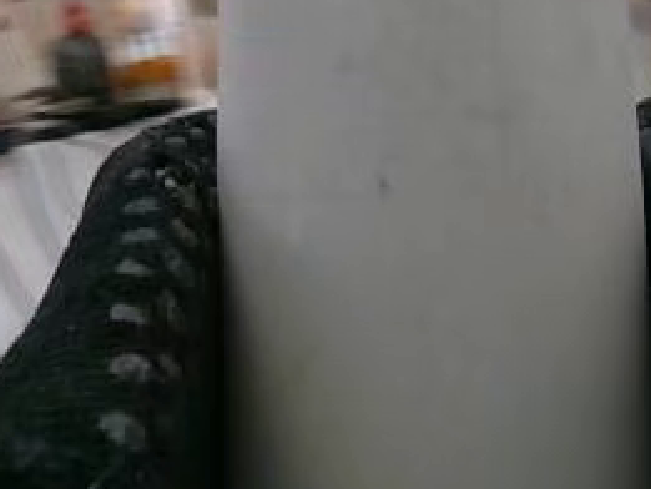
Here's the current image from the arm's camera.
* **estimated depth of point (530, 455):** 0.072 meters.
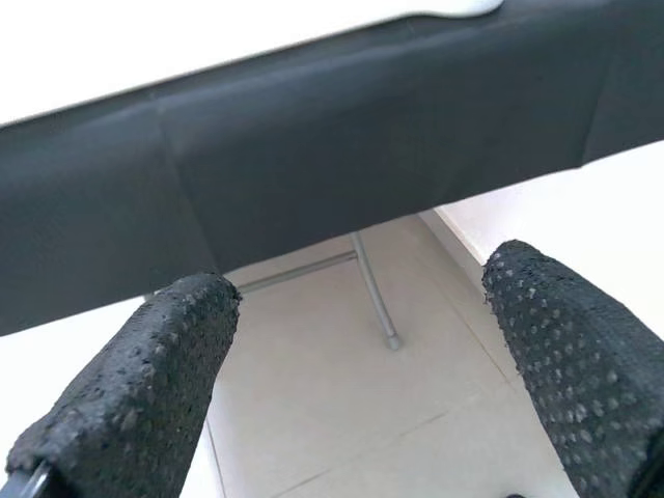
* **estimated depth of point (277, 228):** 0.355 meters.
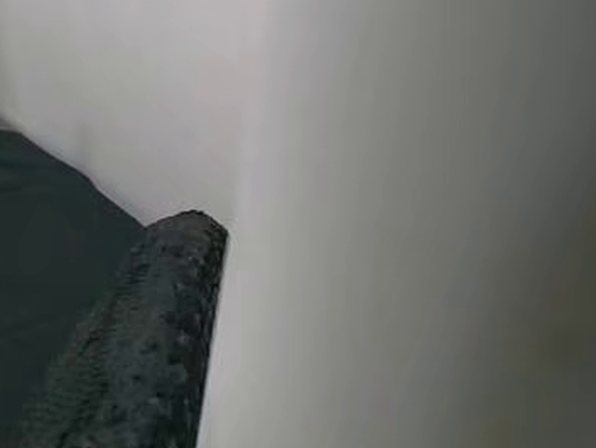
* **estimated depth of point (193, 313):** 0.069 meters.
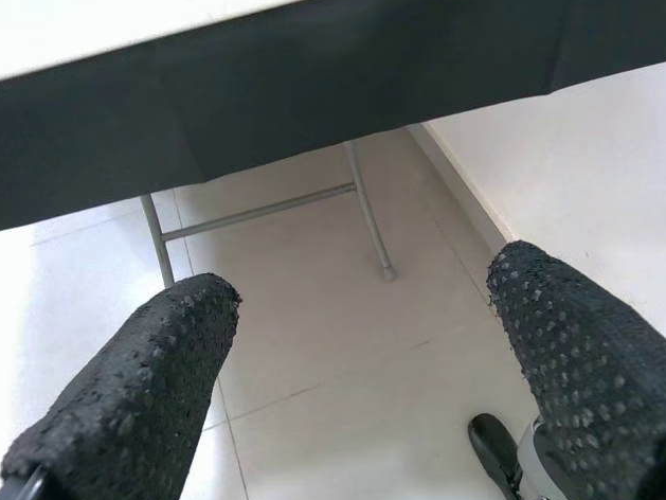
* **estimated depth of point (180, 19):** 0.242 meters.
